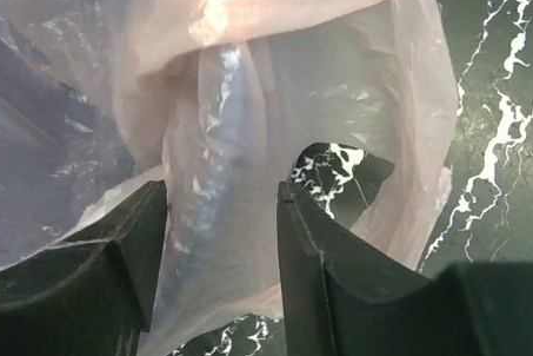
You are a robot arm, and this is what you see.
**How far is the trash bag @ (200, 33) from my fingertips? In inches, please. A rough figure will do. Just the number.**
2

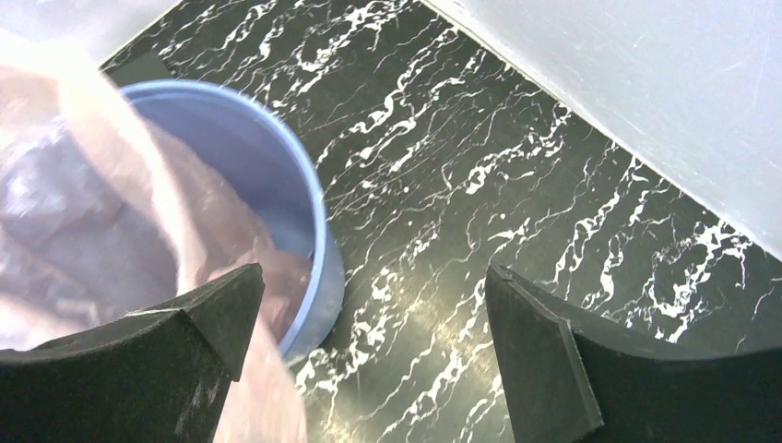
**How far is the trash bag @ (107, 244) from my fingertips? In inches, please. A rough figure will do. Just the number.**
12

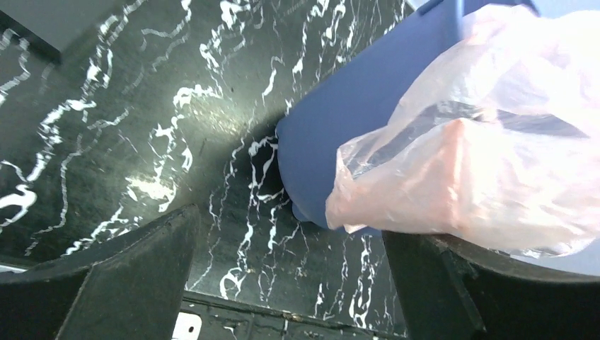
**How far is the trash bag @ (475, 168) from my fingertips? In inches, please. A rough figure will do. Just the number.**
3

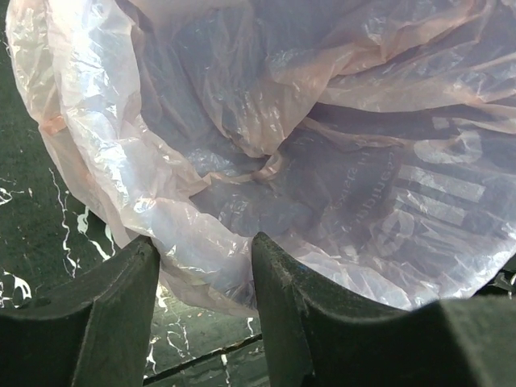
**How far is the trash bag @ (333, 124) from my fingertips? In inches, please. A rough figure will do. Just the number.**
8

